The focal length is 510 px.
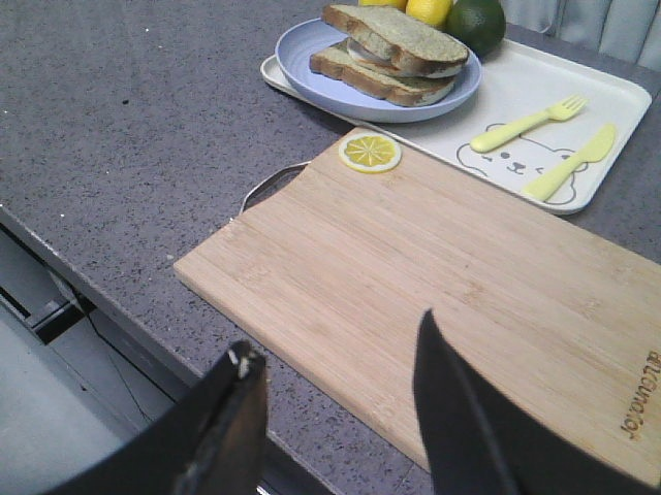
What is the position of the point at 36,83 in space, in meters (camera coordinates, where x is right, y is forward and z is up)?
(-0.322, 0.568, 0.169)

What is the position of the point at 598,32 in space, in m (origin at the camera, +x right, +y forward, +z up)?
(0.345, 0.653, 0.259)

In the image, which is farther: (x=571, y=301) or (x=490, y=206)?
(x=490, y=206)

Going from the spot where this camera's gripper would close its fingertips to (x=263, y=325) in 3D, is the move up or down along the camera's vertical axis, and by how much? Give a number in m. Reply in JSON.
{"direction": "down", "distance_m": 0.029}

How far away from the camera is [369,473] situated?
29.7 cm

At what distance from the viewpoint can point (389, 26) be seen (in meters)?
0.54

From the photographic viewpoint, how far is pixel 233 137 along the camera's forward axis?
51.3 centimetres

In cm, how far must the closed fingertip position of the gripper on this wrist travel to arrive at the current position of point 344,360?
21.8

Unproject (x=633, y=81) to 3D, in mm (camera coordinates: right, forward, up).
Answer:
(367, 615, 184)

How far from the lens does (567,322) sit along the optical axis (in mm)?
353

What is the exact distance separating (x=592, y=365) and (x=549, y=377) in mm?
31

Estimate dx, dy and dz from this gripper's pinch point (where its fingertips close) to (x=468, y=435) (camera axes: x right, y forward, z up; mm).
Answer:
(18, -40, 2)

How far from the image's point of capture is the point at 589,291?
1.222 feet

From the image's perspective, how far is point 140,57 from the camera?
614 mm

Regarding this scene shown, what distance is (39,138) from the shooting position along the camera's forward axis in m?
0.50

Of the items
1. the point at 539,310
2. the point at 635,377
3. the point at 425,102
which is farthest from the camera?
the point at 425,102

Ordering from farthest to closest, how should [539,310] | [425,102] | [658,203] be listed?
1. [425,102]
2. [658,203]
3. [539,310]

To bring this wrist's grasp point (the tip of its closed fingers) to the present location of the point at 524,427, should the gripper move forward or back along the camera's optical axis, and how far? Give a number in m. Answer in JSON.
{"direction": "back", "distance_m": 0.041}

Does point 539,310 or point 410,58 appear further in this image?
point 410,58

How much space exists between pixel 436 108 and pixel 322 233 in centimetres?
18.6

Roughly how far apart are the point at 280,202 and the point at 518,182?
223mm

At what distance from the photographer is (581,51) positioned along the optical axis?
665 mm

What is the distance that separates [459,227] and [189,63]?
388 mm

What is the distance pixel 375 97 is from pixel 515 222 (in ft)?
0.67

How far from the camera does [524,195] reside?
1.456 feet

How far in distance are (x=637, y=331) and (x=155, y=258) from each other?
35.5 centimetres

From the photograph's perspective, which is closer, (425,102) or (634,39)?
(425,102)
